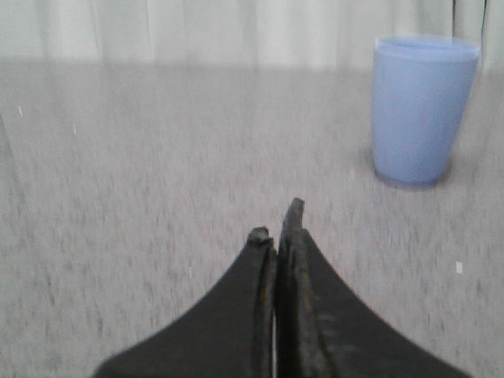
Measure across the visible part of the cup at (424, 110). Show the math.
True size ≈ 7.0 cm
Opposite edges: (371, 106), (464, 114)
Size in pixels = √((464 - 371)² + (114 - 106)²) = 93 px
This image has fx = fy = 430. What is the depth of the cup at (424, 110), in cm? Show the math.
Depth = focal length · true size / size in pixels = 430 · 7.0 / 93 = 32.4 cm
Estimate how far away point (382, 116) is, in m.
0.35
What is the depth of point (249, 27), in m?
0.76
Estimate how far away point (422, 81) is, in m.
0.31
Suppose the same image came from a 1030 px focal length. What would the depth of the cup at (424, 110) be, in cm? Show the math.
Depth = focal length · true size / size in pixels = 1030 · 7.0 / 93 = 77.5 cm
